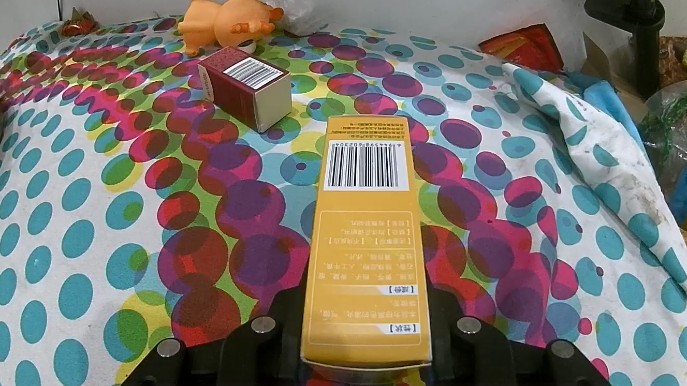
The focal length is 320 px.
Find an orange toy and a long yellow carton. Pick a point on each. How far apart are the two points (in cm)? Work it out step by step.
Orange toy: at (225, 23), depth ≈ 19.5 cm
Long yellow carton: at (366, 240), depth ≈ 8.4 cm
Gap in the image plane ≈ 16.5 cm
Depth gap = 19.5 - 8.4 = 11.1 cm
Total distance = √(gap in the image plane² + depth gap²) = √(16.5² + 11.1²) = 19.9 cm
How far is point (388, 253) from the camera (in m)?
0.082
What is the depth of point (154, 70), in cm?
20.0
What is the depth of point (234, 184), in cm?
14.0
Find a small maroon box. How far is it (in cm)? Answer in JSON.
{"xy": [246, 86], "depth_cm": 14.5}
